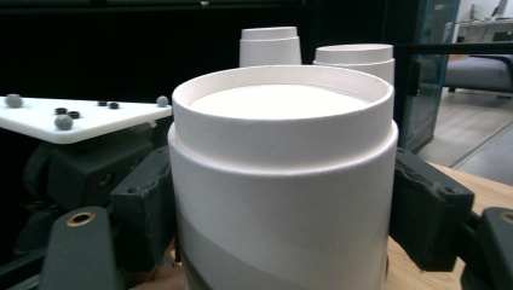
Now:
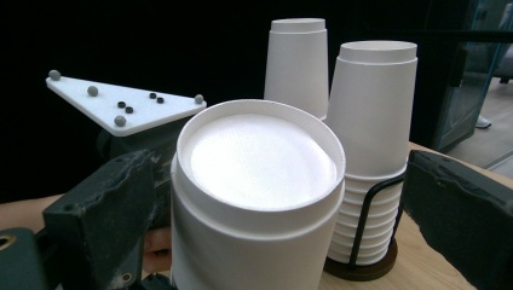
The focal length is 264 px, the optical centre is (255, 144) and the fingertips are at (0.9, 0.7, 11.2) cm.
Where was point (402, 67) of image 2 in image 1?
[380, 66]
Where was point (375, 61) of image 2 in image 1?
[354, 61]
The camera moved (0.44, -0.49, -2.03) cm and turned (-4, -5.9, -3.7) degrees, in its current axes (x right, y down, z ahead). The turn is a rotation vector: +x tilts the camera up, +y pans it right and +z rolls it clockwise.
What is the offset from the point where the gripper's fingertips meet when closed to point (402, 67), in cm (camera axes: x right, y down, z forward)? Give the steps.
Match in image 1: (380, 66)
Lens distortion: small
Corrected for the turn = (380, 66) rotated by (4, 5.9, 3.7) degrees = (425, 50)
Disparity in x = 425 - 402 = 23 px
Pixels from centre = 425 - 255 = 170 px
Depth = (focal length · move right - pixels from centre · move ahead) / disparity = (264 · 0.44 - 170 · (-2.03)) / 23 = (116.16 - (-345.1)) / 23 = 461.26 / 23 = 20.1 cm
Right of the camera = (x - centre x) · depth / focal length = (402 - 255) · 20.1 / 264 = 11.2 cm
Down from the camera = (y - centre y) · depth / focal length = (67 - 144) · 20.1 / 264 = -5.9 cm
Offset = (right, down, depth) - fingertips = (11.2, -5.9, 20.1) - (0.9, 0.7, 11.2) = (10.3, -6.6, 8.9) cm
Would closing now pinch that exact spot? no
